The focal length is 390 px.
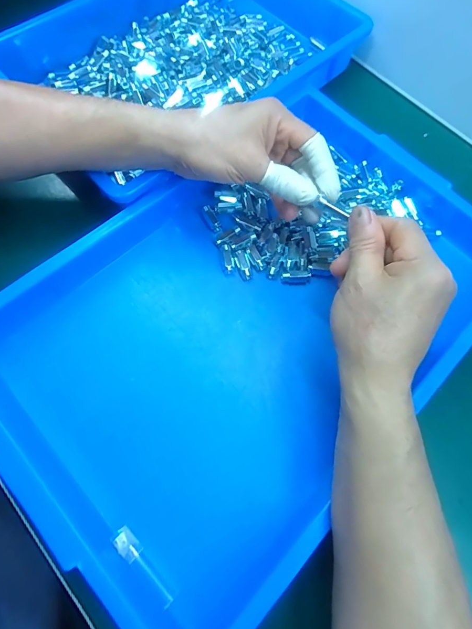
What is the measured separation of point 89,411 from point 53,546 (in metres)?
0.09

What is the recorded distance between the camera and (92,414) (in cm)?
32.9

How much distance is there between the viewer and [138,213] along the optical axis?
1.118 feet

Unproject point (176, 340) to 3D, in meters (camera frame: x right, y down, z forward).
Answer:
(-0.051, 0.019, 0.346)

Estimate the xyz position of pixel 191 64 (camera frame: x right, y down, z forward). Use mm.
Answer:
(-49, -279, 401)

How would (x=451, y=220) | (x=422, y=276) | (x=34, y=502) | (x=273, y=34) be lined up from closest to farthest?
1. (x=422, y=276)
2. (x=34, y=502)
3. (x=451, y=220)
4. (x=273, y=34)

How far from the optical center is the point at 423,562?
0.743 ft

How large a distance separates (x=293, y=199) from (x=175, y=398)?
0.621 ft

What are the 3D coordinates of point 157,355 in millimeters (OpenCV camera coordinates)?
(-66, 31, 342)

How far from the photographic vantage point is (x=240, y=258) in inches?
14.46

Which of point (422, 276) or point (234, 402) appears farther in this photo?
point (234, 402)

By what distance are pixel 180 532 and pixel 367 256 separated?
0.23m

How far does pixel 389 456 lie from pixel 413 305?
0.09 meters

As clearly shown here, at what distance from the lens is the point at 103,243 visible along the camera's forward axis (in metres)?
0.33

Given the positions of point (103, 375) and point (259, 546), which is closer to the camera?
point (259, 546)

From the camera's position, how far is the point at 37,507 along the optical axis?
0.30 m

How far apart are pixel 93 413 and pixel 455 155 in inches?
18.41

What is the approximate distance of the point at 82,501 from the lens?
0.31 metres

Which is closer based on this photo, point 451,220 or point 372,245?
point 372,245

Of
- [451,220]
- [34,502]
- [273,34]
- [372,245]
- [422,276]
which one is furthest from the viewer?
[273,34]

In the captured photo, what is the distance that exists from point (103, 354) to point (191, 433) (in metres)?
0.10

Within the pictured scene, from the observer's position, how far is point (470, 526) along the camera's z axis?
31.6 centimetres

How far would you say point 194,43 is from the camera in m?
0.40
